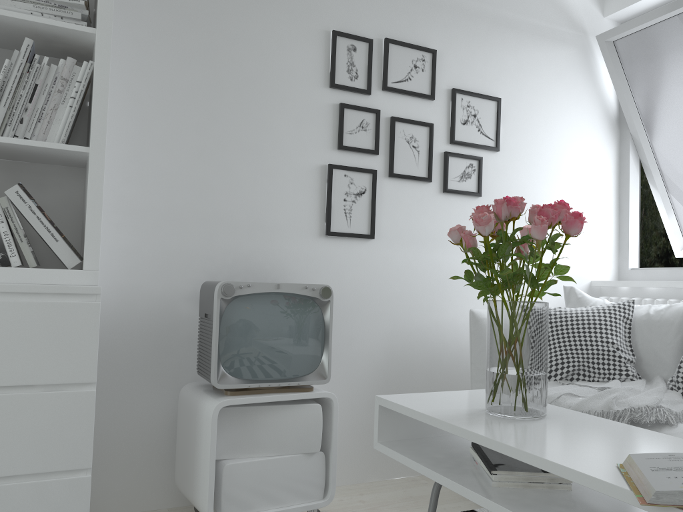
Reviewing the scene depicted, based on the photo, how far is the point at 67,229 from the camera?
2075 millimetres

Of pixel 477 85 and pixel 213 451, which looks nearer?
pixel 213 451

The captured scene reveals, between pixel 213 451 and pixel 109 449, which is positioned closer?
pixel 213 451

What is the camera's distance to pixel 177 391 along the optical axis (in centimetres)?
222

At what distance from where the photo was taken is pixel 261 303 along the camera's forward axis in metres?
1.99

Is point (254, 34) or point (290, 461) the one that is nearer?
point (290, 461)

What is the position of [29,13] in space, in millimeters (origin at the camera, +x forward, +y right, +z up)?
(1815, -957, 744)

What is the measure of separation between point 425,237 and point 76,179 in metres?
1.49

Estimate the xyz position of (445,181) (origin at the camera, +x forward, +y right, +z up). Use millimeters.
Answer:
(2772, 486, 349)

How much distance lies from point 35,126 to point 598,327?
7.24 feet

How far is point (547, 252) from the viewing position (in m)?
3.06

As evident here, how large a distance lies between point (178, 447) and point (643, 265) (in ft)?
24.3

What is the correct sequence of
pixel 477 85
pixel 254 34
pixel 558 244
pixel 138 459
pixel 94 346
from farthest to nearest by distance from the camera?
pixel 477 85
pixel 254 34
pixel 138 459
pixel 94 346
pixel 558 244

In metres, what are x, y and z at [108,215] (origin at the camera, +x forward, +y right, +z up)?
(2.14, -0.84, 0.15)

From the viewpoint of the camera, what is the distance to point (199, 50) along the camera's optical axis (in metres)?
2.30

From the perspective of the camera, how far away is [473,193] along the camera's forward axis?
112 inches

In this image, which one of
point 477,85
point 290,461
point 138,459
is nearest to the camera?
point 290,461

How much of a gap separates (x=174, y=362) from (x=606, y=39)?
2703 mm

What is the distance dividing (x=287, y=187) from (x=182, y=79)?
1.90 feet

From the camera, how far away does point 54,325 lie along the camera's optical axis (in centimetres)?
165

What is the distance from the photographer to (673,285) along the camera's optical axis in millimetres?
2764

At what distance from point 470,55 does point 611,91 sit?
38.7 inches

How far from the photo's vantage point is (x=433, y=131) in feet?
9.02
